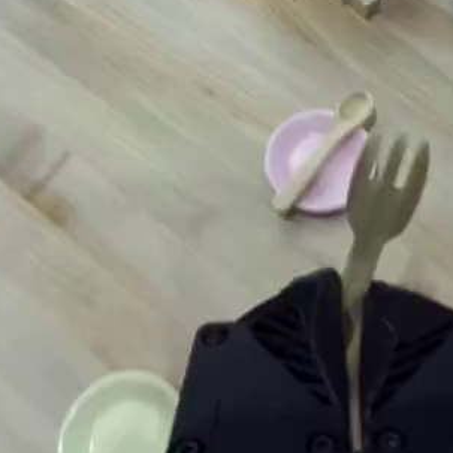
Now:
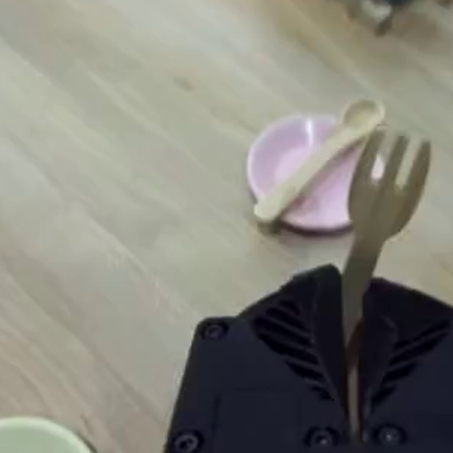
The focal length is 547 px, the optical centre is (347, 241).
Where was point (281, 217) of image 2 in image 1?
[295, 205]
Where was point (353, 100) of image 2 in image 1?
[347, 93]
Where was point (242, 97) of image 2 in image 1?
[256, 98]
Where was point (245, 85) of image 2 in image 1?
[258, 86]
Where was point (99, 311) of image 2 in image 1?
[169, 290]
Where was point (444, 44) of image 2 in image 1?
[428, 18]
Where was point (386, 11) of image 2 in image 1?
out of view
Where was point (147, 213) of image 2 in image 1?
[192, 209]
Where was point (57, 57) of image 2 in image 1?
[105, 80]
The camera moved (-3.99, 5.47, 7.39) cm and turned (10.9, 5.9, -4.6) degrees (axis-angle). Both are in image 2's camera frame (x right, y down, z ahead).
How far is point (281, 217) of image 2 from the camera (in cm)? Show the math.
Match in image 1: (295, 205)
Lens distortion: small
Corrected for the turn = (295, 205) rotated by (-10.9, -5.9, 4.6) degrees = (236, 303)
Disparity in y = 303 - 217 = 86 px
Pixels from centre = 303 - 241 = 62 px
Depth = (focal length * move down - pixels from centre * move ahead) / disparity = (547 * 5.47 - 62 * 7.39) / 86 = (2992.09 - 458.18) / 86 = 2533.91 / 86 = 29.5 cm
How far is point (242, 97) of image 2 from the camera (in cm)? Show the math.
Match in image 1: (256, 98)
Lens distortion: small
Corrected for the turn = (256, 98) rotated by (-10.9, -5.9, 4.6) degrees = (208, 194)
Disparity in y = 194 - 97 = 97 px
Pixels from centre = 194 - 241 = -47 px
Depth = (focal length * move down - pixels from centre * move ahead) / disparity = (547 * 5.47 - (-47) * 7.39) / 97 = (2992.09 - (-347.33)) / 97 = 3339.42 / 97 = 34.4 cm
